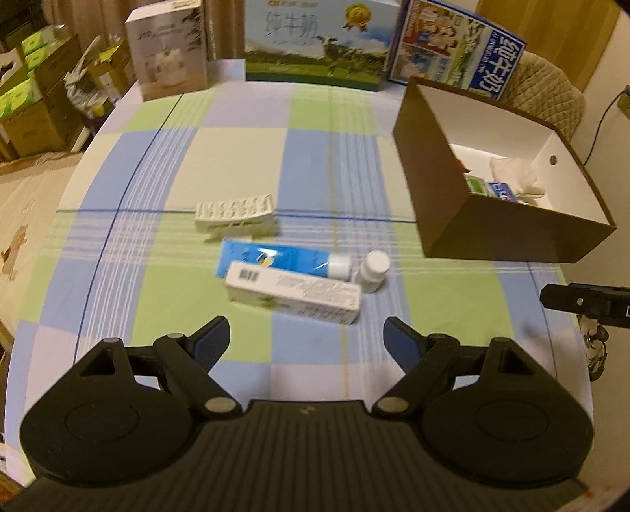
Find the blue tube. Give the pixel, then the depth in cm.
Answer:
(276,258), 31.1 cm

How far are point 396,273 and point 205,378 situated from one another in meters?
0.285

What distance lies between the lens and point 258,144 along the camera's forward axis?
1.359ft

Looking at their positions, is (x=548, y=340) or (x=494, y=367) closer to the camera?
(x=494, y=367)

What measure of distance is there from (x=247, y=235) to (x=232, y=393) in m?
0.172

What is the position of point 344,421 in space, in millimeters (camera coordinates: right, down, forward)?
(8, 37, 56)

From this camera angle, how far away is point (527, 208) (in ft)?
0.802

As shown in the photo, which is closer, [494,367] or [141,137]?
[494,367]

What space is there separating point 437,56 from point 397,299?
0.531m

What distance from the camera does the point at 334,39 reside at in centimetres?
43.6

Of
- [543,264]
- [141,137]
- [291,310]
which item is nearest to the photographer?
[291,310]

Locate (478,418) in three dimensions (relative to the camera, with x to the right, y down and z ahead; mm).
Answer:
(38, 38, 50)

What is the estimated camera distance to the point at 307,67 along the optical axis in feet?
1.606

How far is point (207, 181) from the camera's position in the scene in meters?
0.370

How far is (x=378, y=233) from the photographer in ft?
1.154

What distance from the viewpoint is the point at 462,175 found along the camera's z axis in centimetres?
25.3

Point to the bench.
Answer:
(236, 158)

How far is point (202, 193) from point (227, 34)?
0.443 metres

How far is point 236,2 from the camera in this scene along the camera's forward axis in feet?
1.509
